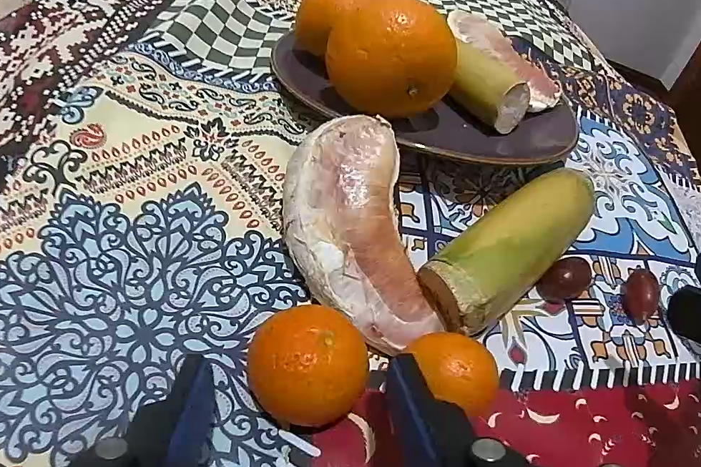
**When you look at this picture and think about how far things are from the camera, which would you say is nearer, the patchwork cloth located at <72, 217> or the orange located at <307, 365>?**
orange

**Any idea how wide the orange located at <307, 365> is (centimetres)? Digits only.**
3.5

